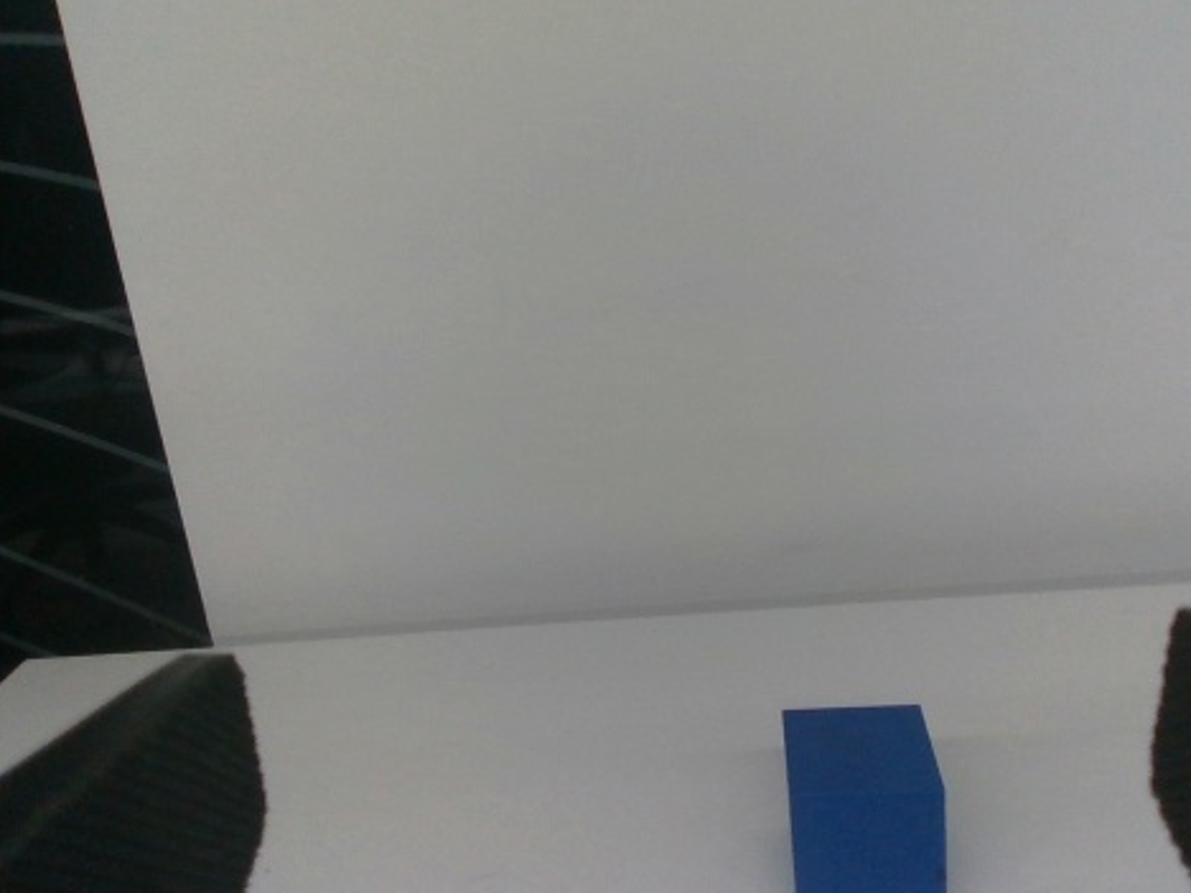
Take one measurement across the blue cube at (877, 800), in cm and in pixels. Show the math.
Real span ≈ 4.8 cm
Opposite edges: (790, 804), (945, 797)
Span in pixels = √((945 - 790)² + (804 - 797)²) = 155 px
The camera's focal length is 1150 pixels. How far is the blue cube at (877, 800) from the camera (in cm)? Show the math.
Distance from the camera = focal length · real span / span in pixels = 1150 · 4.8 / 155 = 35.6 cm
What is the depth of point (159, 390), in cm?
59.7
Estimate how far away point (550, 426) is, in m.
0.603
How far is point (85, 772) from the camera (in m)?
0.092
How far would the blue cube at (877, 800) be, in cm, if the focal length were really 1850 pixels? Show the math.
Distance from the camera = focal length · real span / span in pixels = 1850 · 4.8 / 155 = 57.3 cm
